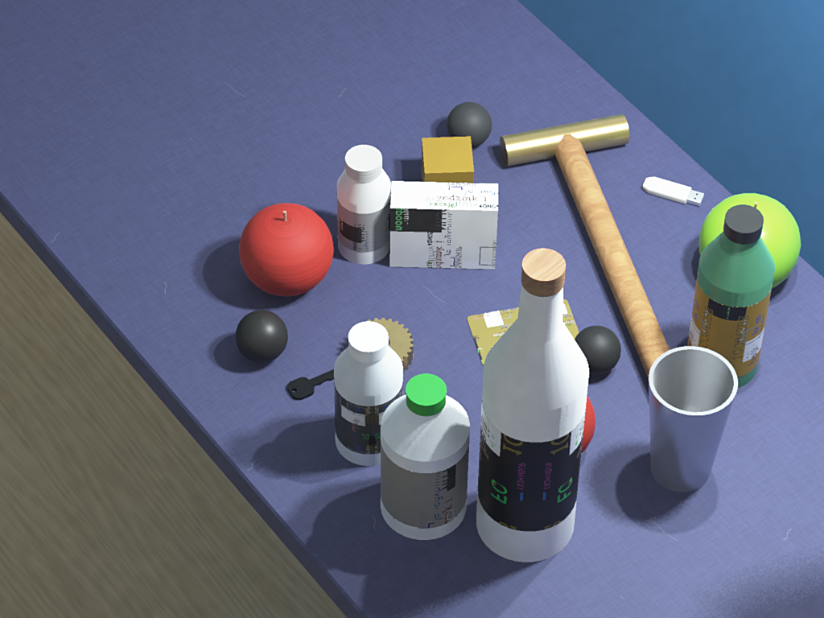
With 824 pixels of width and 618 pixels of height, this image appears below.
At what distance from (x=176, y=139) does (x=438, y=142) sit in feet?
0.775

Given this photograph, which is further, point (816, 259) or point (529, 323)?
point (816, 259)

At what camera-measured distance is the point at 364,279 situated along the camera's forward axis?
2203 millimetres

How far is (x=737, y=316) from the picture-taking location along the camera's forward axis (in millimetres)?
2060

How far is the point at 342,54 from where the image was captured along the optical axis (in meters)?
2.379

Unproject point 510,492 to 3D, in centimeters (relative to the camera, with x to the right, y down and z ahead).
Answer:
(7.3, 13.6, 195.5)

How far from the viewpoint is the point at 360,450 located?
81.18 inches

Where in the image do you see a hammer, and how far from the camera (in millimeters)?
(595, 214), 2221 millimeters

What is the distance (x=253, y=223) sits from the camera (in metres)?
2.157

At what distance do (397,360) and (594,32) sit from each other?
94.7 centimetres

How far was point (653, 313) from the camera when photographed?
84.94 inches

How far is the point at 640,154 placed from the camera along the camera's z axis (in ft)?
7.551

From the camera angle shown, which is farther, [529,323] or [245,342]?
[245,342]

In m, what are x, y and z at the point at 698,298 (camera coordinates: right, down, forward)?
(0.226, -0.009, 2.074)

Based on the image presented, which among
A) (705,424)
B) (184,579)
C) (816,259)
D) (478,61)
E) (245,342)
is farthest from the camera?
(184,579)

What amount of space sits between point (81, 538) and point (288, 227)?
1049 mm

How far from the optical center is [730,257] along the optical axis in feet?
6.658

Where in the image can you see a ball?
(261, 336)

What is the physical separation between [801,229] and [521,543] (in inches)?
32.42
